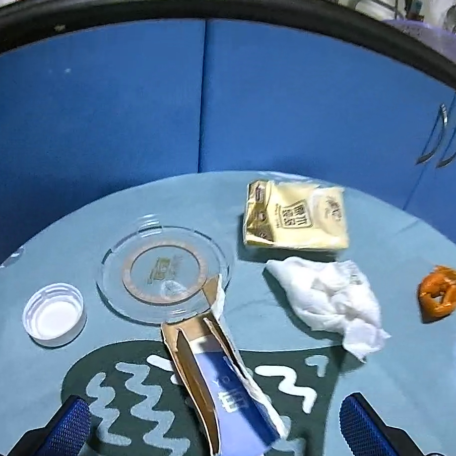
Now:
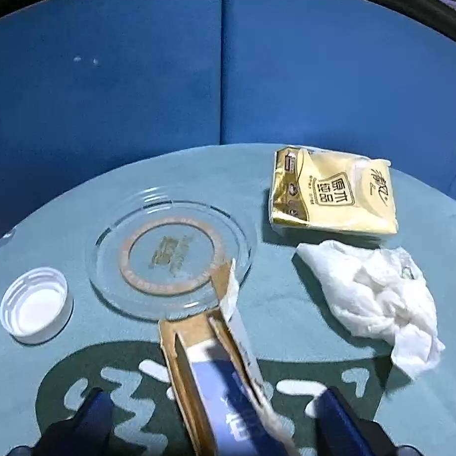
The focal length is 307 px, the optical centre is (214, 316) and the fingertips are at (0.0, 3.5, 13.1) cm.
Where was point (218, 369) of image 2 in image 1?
[209, 359]
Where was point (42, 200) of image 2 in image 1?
[44, 222]
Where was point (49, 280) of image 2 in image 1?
[65, 293]
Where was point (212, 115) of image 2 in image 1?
[192, 146]
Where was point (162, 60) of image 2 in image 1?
[150, 97]
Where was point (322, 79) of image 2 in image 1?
[289, 111]
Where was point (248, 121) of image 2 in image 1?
[224, 150]
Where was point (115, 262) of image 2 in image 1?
[119, 278]
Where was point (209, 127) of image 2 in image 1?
[189, 156]
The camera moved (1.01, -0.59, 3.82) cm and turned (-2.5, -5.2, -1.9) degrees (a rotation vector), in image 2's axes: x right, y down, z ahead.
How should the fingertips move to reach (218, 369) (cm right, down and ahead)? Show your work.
Same point in image 1: (209, 359)
Lens distortion: small
Corrected for the turn = (209, 359) rotated by (2.5, 5.2, 1.9) degrees = (236, 346)
Disparity in y = 346 - 369 = -23 px
Pixels from centre = 346 - 316 = 30 px
Depth = (focal length * move down - pixels from centre * move ahead) / disparity = (307 * (-0.59) - 30 * 3.82) / (-23) = (-181.13 - 114.6) / (-23) = -295.73 / (-23) = 12.9 cm
Right of the camera = (x - centre x) * depth / focal length = (218 - 214) * 12.9 / 307 = 0.2 cm
Down from the camera = (y - centre y) * depth / focal length = (369 - 316) * 12.9 / 307 = 2.2 cm
From the fingertips = (right, down, depth) - fingertips = (0.2, 2.2, 12.9) - (0.0, 3.5, 13.1) = (0.2, -1.3, -0.2) cm
Between the fingers? maybe
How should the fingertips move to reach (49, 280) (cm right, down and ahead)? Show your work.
Same point in image 1: (65, 293)
Lens distortion: large, but it has little effect on this depth
Corrected for the turn = (65, 293) rotated by (2.5, 5.2, 1.9) degrees = (99, 276)
Disparity in x = 99 - 49 = 50 px
Pixels from centre = 99 - 214 = -115 px
Depth = (focal length * move right - pixels from centre * move ahead) / disparity = (307 * 1.01 - (-115) * 3.82) / 50 = (310.07 - (-439.3)) / 50 = 749.37 / 50 = 15.0 cm
Right of the camera: about -9.0 cm
Down from the camera: about -2.0 cm
From the fingertips = (right, down, depth) - fingertips = (-9.0, -2.0, 15.0) - (0.0, 3.5, 13.1) = (-9.0, -5.5, 1.9) cm
Between the fingers? no
